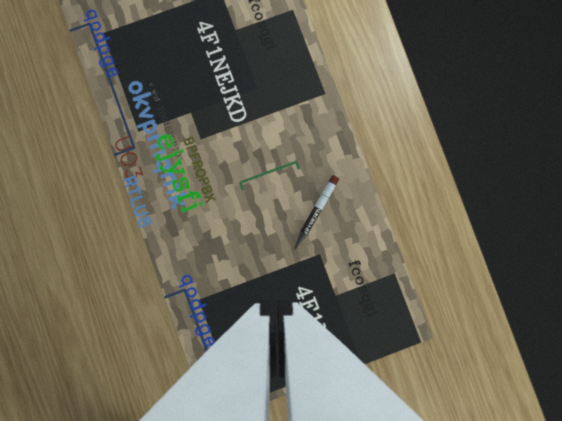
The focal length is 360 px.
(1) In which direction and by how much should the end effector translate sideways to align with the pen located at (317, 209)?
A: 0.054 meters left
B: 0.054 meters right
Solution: B
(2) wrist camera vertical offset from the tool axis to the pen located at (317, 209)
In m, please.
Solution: 0.020 meters up.
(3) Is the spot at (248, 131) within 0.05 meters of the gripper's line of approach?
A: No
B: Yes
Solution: A
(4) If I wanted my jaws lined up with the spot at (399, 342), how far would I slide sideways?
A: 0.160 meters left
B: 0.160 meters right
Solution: B
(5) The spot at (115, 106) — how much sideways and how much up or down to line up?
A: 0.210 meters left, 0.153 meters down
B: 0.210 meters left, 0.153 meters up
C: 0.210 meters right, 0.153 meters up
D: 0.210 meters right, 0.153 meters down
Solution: B
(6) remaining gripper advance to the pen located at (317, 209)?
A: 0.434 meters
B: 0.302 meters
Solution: B
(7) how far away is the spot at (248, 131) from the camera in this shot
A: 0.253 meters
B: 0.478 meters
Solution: B
